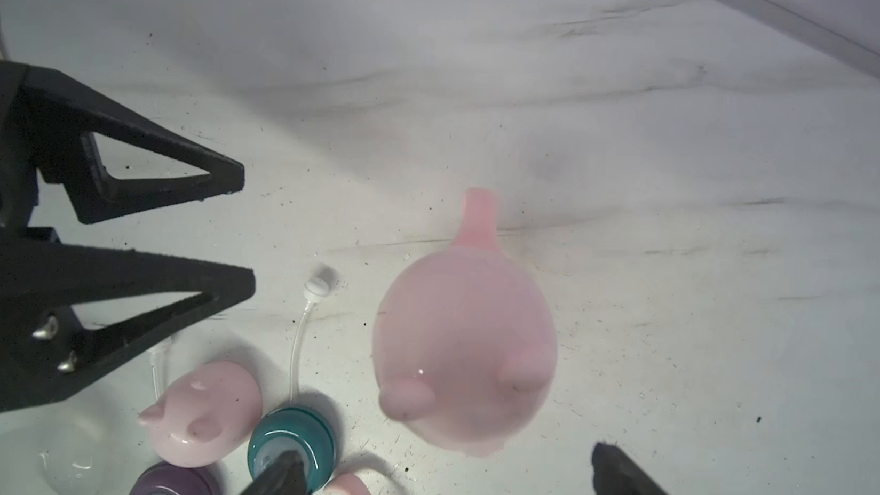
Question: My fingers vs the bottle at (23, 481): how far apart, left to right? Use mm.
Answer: 357 to the left

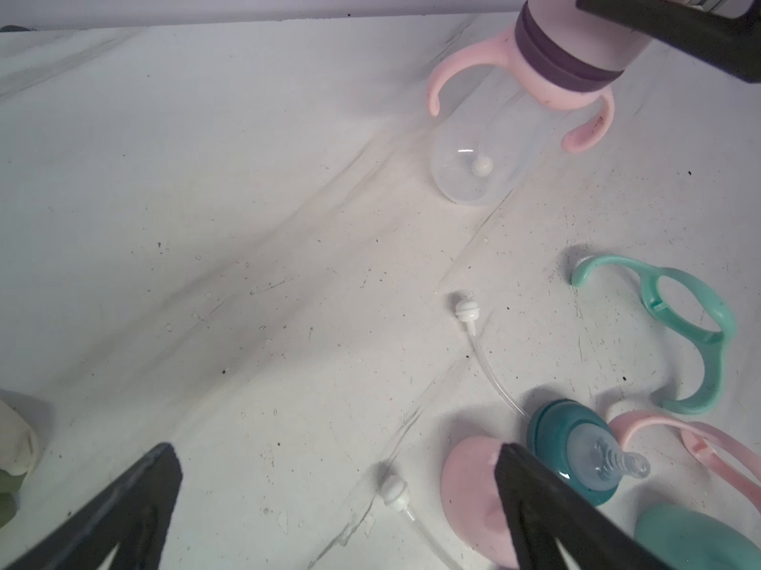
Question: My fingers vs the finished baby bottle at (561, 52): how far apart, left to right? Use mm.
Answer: 119 to the right

